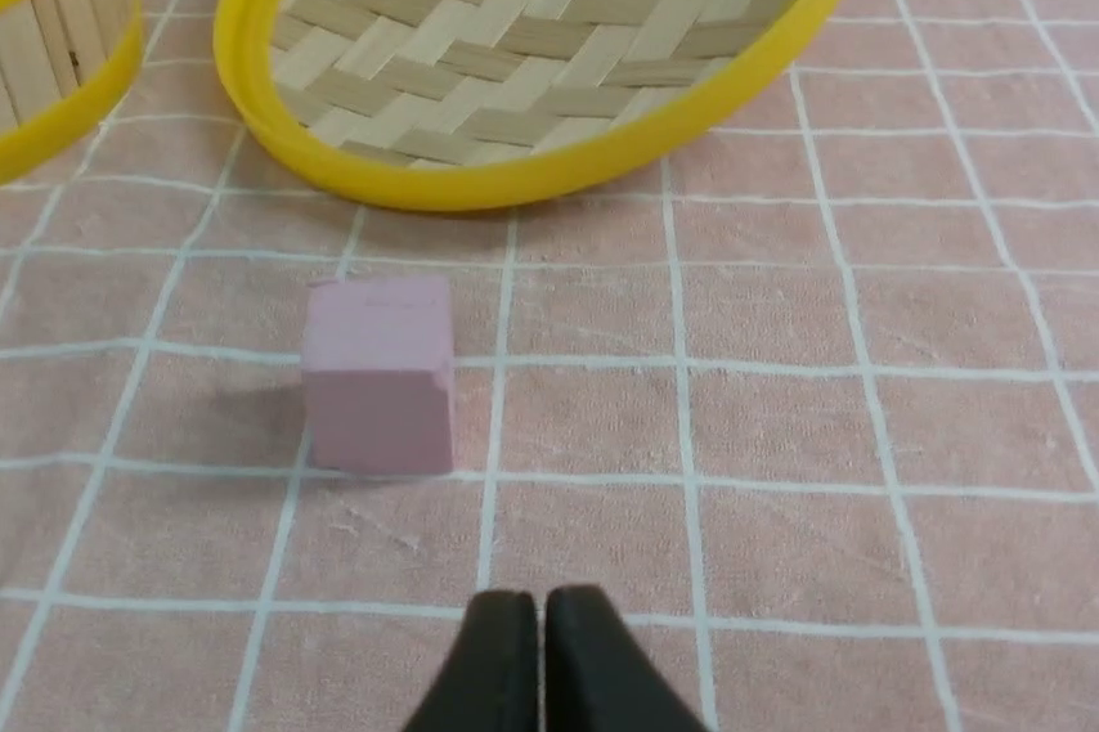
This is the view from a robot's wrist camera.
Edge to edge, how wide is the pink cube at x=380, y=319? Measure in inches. 1.3
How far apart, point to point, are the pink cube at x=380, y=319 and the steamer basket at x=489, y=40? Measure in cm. 17.7
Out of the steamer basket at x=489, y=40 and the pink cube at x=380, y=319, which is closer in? pink cube
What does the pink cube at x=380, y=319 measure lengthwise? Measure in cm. 4.8
